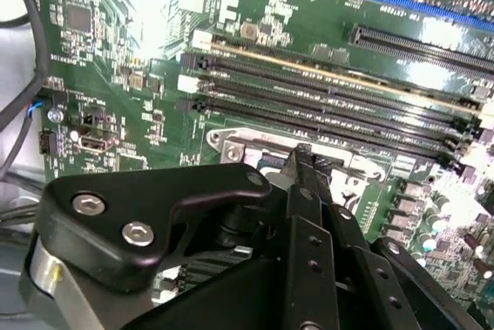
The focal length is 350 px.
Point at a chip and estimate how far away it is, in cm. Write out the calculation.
Location: (78, 14)
Opposite edges: (67, 18), (91, 18)
Size in the image = 91 - 67 = 24 px
True size ≈ 1.2 cm
Depth = focal length * true size / size in the image = 350 * 1.2 / 24 = 17.5 cm
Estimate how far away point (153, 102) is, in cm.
18.4
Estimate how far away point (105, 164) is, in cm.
20.1
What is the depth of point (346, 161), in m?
0.20
